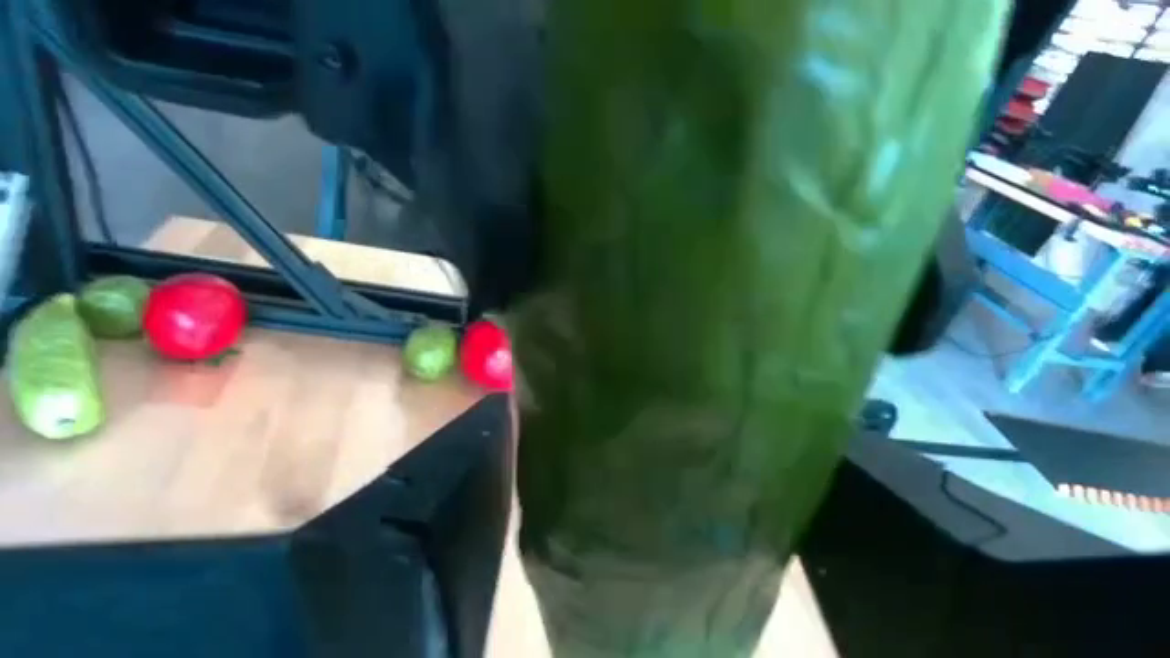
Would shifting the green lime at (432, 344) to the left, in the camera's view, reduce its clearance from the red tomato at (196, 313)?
yes
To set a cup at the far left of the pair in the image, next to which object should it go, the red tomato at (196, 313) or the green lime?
the red tomato
